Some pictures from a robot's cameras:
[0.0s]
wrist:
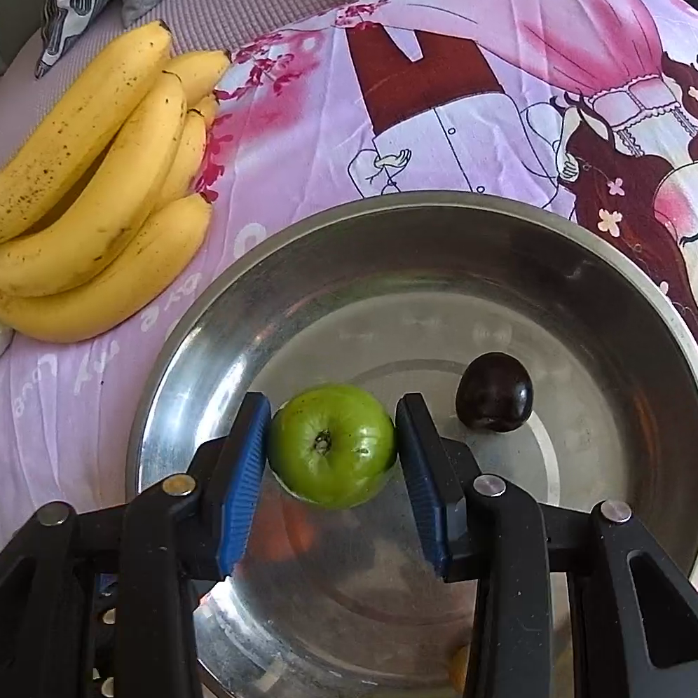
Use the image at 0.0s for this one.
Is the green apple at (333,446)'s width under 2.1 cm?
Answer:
No.
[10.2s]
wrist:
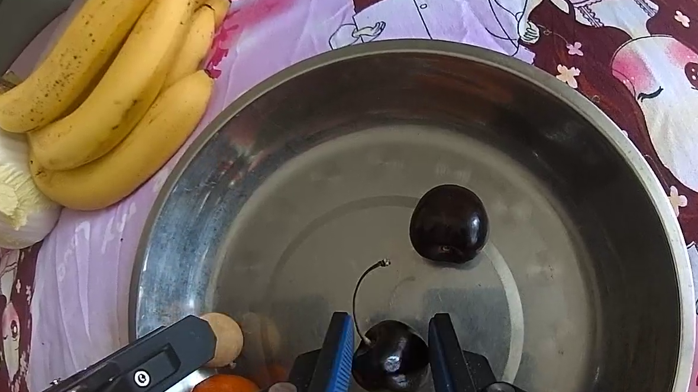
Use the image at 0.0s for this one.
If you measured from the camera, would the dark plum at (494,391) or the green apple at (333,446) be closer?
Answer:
The green apple.
